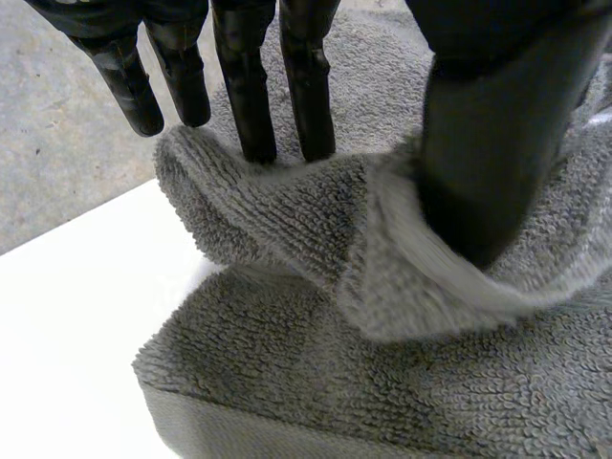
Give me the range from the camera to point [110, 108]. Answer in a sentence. From the lens, point [110, 108] is about 53.0 centimeters away.
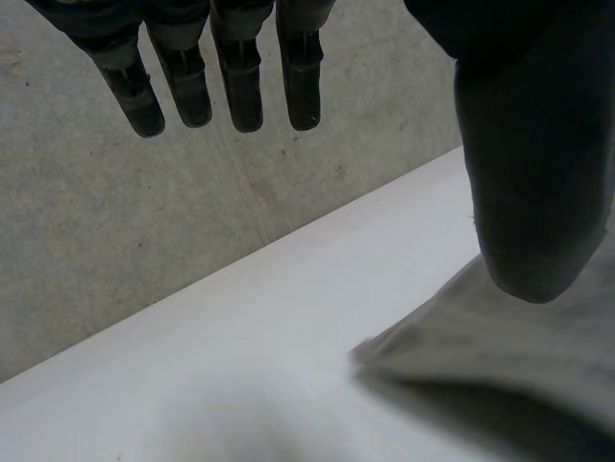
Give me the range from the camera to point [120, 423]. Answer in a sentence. From the lens, point [120, 423] is about 32.6 centimeters away.
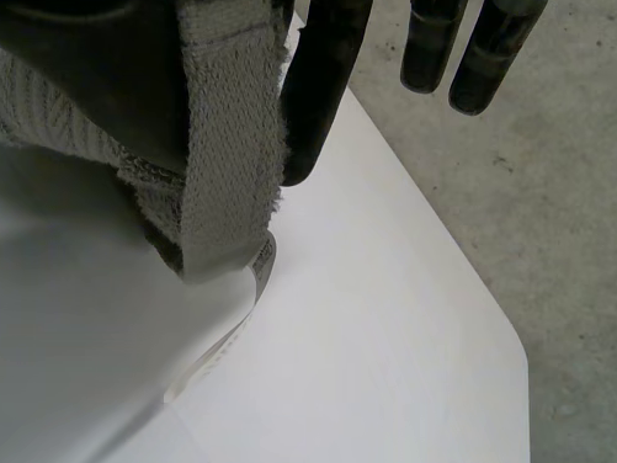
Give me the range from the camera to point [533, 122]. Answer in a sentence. From the lens, point [533, 122] is about 61.0 centimeters away.
